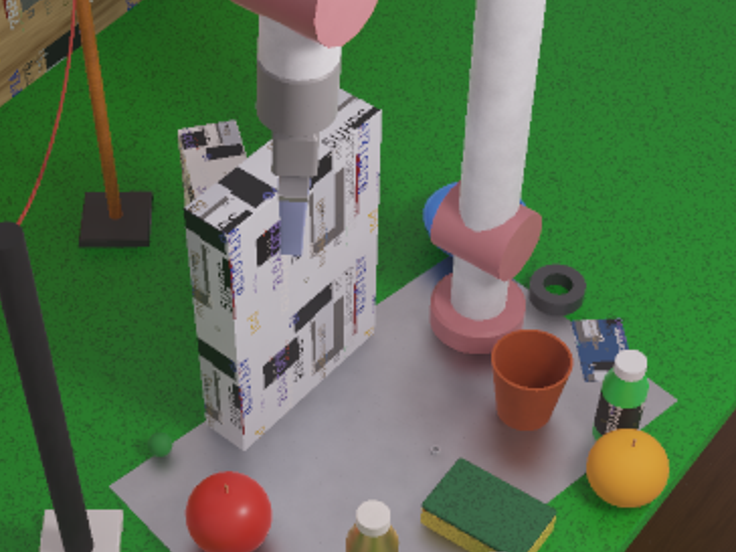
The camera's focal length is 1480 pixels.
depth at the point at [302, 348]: 5.0 feet
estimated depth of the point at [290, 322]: 4.8 feet
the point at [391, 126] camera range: 6.1 feet
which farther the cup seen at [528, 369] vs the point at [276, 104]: the cup seen at [528, 369]
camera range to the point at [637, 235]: 5.7 feet
